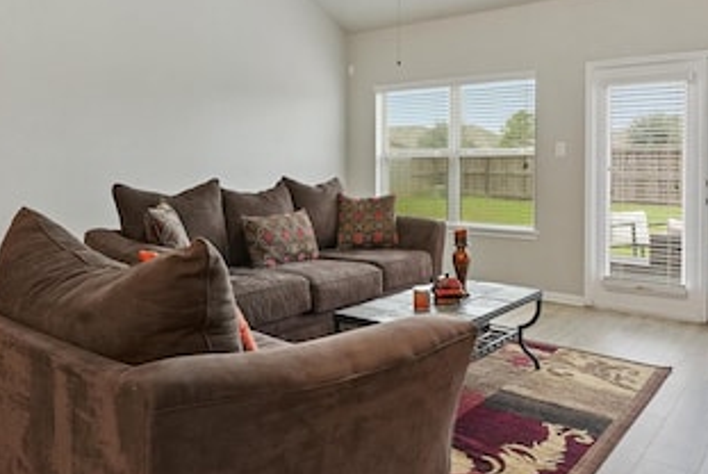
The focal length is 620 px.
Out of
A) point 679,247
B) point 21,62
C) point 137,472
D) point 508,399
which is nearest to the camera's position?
point 137,472

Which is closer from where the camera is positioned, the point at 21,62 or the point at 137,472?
the point at 137,472

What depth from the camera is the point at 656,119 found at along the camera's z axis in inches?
179

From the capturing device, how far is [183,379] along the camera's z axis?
1.07m

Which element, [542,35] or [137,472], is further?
[542,35]

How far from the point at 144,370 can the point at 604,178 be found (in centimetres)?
448

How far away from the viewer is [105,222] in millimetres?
4337

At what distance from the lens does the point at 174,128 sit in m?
4.68

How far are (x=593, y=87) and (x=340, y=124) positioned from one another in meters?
2.54

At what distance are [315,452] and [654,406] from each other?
2.30 metres

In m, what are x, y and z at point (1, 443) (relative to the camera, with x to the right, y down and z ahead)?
(-0.80, 0.45, 1.45)

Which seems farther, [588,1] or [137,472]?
[588,1]

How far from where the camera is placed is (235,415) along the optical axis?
3.71ft

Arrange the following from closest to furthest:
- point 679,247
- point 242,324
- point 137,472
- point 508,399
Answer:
point 137,472 < point 242,324 < point 508,399 < point 679,247

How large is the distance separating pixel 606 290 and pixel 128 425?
14.8 ft

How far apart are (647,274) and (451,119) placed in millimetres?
2111

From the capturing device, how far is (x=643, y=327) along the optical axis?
4.42 m

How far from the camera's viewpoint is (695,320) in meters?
4.54

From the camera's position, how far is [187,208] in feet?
12.9

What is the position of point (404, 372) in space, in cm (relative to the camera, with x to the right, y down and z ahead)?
(11, 30, 147)

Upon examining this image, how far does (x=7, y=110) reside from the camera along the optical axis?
12.2 feet

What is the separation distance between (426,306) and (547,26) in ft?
9.95

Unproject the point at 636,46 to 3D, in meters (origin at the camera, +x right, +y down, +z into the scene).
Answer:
(2.10, -1.44, 4.56)
